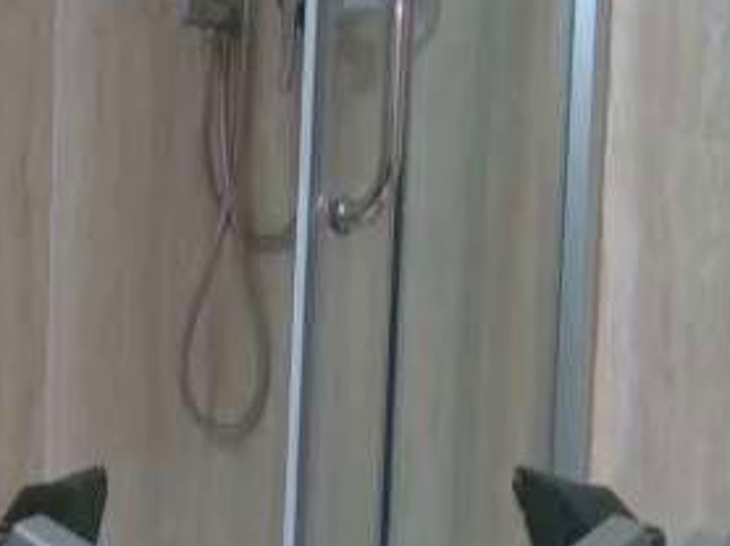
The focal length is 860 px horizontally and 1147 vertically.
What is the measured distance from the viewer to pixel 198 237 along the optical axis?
1207 mm

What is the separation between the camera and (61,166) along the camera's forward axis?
1344 mm

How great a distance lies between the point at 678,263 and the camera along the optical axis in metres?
0.899

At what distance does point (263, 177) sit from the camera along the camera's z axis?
1.146 metres

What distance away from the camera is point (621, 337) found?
93.0 centimetres

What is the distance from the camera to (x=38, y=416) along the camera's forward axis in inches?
54.48

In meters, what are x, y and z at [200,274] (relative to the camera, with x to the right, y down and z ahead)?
(-0.235, 0.000, 1.205)

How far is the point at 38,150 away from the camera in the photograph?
1342 millimetres

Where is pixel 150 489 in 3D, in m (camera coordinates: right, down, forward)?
(-0.322, 0.242, 1.268)

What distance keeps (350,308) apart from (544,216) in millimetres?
270

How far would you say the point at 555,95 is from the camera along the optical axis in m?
0.929

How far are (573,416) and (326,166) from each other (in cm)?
45.3

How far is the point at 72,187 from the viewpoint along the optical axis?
1334 mm

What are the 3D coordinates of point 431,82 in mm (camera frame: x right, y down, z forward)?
(78, -171, 1021)

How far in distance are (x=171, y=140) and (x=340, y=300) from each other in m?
0.328

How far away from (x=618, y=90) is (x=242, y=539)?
0.660 meters

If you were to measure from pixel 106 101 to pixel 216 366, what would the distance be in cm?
36.7
